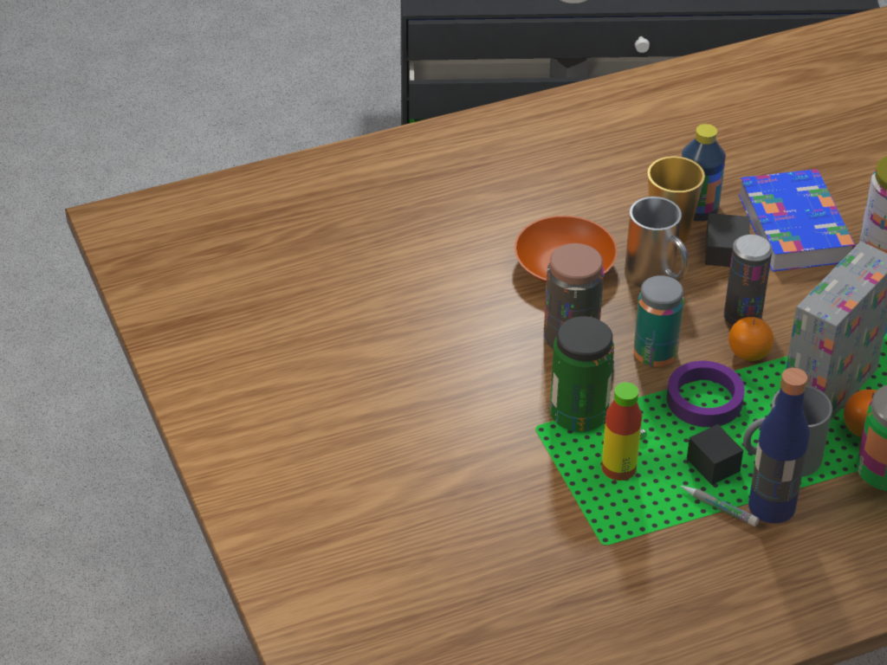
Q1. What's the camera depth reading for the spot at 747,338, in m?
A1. 2.83 m

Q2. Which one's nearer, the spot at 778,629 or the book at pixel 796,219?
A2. the spot at 778,629

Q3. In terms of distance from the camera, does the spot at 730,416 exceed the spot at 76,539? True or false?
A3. false

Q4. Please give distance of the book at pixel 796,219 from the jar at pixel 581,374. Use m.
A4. 0.53 m

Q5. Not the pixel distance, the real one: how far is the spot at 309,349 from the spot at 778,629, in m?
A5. 0.76 m

